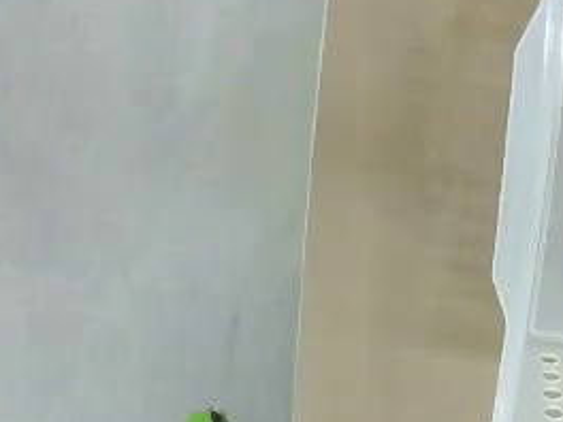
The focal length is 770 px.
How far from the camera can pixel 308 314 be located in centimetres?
32.8

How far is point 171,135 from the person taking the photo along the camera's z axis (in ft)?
4.25

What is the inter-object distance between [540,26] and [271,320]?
3.891 ft

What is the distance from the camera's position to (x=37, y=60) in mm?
1320

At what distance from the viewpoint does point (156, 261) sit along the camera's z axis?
4.515ft

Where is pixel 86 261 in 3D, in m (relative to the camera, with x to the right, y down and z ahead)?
(-0.367, 0.093, 1.416)

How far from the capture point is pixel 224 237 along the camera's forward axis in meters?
1.33

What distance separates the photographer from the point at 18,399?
62.02 inches

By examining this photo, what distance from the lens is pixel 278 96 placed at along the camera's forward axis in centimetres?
122.9

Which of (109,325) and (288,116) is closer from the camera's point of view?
(288,116)

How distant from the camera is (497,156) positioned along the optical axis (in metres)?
0.29

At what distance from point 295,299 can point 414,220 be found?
104.1cm

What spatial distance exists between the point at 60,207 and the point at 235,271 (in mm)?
351

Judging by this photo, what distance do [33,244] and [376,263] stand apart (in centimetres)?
123.9

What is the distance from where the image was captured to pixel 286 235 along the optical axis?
1.30 m

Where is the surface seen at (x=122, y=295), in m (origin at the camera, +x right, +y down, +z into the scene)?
(-0.299, 0.156, 1.419)

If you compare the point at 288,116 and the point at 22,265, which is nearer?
the point at 288,116

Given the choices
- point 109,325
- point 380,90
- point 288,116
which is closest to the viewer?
point 380,90

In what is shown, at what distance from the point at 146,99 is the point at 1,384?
2.411ft

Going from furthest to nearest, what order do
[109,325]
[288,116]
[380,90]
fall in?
[109,325] → [288,116] → [380,90]

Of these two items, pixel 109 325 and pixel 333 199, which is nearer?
pixel 333 199

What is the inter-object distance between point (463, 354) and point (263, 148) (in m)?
0.96

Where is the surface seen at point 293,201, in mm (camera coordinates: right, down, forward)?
(19, -16, 1276)
